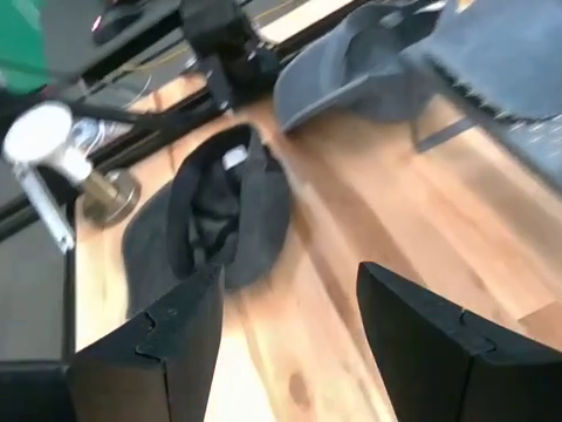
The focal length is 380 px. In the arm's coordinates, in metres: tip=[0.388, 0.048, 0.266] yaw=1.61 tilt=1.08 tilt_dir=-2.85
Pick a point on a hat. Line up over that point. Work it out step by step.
Hat: pixel (212, 220)
Going straight down, the gripper lands: below the picture
Gap right in the picture ≈ -0.196 m
Gap up in the picture ≈ 0.245 m
Picture right, in the arm's axes = (cos(yaw), sin(yaw)) = (cos(1.61), sin(1.61)) = (-0.039, 0.999)
Picture up, in the arm's axes = (-sin(yaw), cos(yaw)) = (-0.999, -0.039)
Move = gap right × picture right + gap up × picture up = -0.196 × (-0.039, 0.999) + 0.245 × (-0.999, -0.039) = (-0.237, -0.205) m
Goal = tip + move = (0.388, 0.048) + (-0.237, -0.205) = (0.151, -0.157) m
Length of the move = √((-0.237)² + (-0.205)²) = 0.313 m
Already lined up (within 0.02 m)? 0.313 ≥ 0.02, so no
